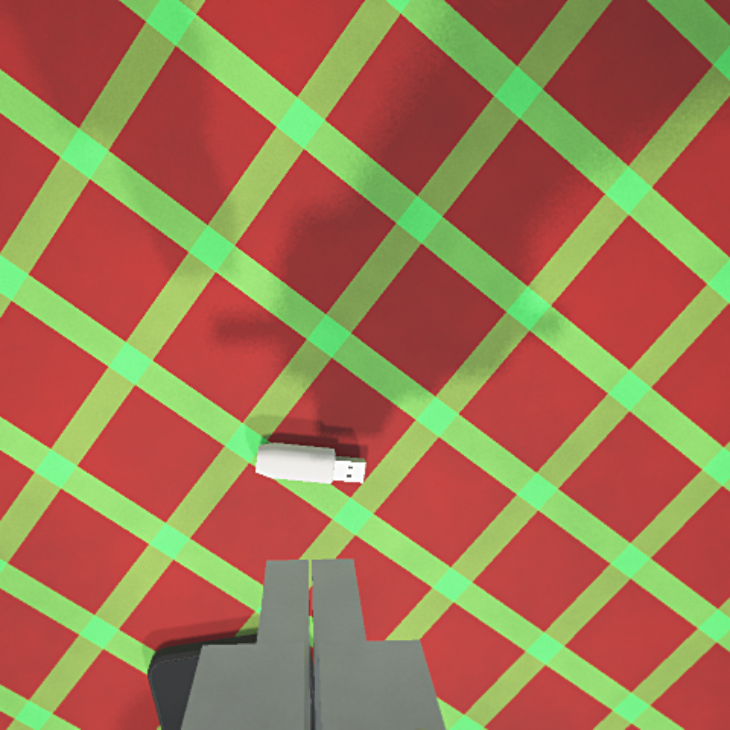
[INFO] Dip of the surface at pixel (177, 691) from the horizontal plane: 0°
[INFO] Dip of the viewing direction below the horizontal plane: 75°
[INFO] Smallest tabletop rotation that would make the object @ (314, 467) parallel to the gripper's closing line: 7°
